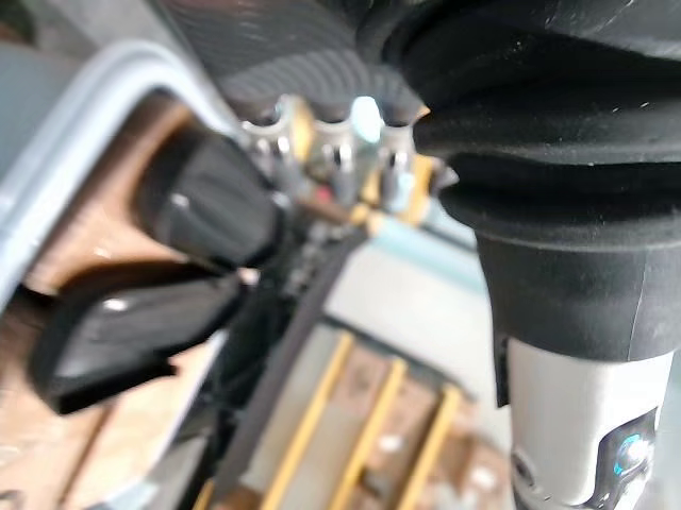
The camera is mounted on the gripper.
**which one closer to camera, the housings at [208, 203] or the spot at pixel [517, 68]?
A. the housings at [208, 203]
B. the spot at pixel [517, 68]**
B

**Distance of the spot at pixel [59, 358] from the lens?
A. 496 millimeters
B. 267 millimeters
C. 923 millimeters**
B

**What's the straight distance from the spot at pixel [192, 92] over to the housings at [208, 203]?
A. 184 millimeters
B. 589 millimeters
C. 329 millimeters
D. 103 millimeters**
D

